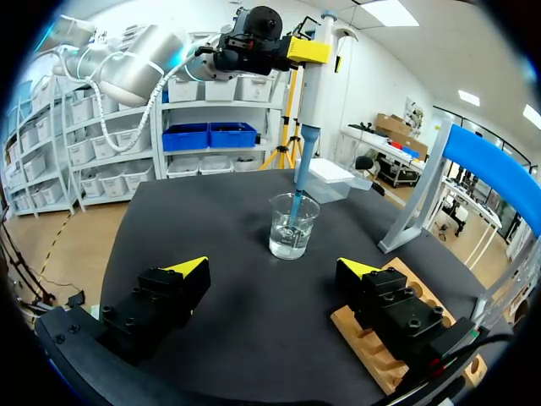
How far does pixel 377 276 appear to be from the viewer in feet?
0.24

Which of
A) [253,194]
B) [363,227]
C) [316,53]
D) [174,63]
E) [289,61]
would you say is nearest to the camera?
[316,53]

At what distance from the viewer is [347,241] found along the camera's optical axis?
303 millimetres

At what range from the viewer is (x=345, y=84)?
2.15m

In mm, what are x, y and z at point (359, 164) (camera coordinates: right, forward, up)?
(855, 1620, 329)

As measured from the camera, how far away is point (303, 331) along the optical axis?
16.0cm

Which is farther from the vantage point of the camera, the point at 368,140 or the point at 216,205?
the point at 368,140

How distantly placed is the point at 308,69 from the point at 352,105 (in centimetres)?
288.6

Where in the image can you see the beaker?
(292,227)

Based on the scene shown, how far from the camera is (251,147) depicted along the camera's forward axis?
5.212 ft

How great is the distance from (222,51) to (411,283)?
1.214ft

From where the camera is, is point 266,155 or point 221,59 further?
point 266,155

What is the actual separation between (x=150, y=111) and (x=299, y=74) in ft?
5.63

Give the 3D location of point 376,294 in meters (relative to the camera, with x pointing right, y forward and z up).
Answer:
(0.046, 0.062, -0.044)

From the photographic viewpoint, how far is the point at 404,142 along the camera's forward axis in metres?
2.33

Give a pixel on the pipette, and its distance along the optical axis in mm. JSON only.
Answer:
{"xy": [314, 80], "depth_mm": 150}

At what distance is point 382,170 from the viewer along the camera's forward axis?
2818 millimetres

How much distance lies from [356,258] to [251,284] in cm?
17.8

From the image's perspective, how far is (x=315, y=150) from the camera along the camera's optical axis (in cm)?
252.5
